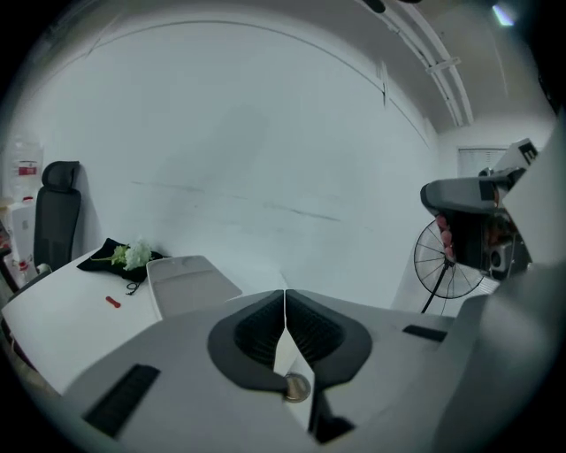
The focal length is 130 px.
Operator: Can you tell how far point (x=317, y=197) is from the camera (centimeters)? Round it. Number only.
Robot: 62
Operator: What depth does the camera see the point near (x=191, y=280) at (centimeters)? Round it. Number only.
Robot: 30
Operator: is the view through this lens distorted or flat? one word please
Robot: distorted
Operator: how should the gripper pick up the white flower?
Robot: gently, by the stem
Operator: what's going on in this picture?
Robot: a fisheye view past a black gripper shows a white table with a flower on a black cloth and a light-colored tray, with a black office chair, a fan and a plain white wall behind.
